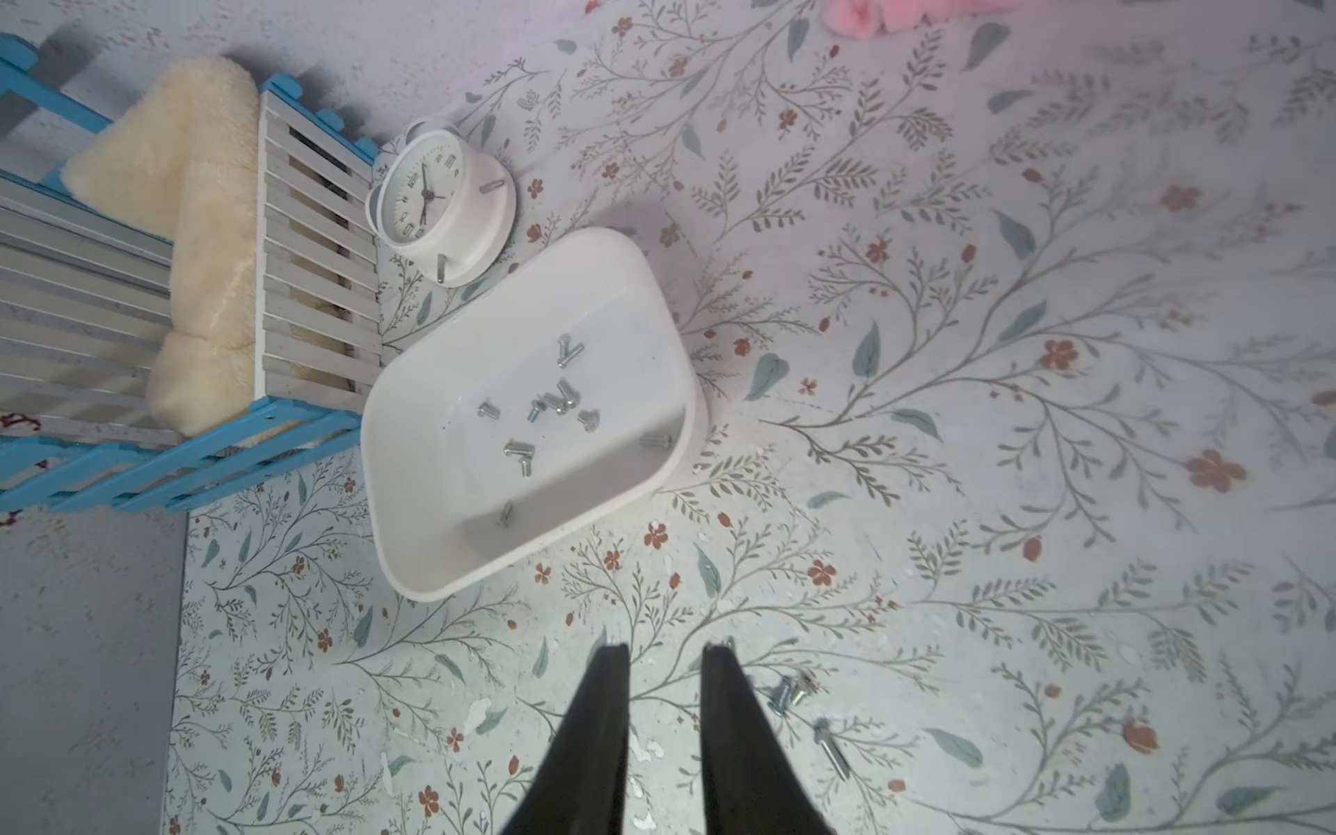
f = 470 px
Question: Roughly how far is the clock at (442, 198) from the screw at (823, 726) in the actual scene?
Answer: 43.7 centimeters.

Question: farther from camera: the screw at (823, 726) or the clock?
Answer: The clock.

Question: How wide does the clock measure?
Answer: 12.4 centimeters.

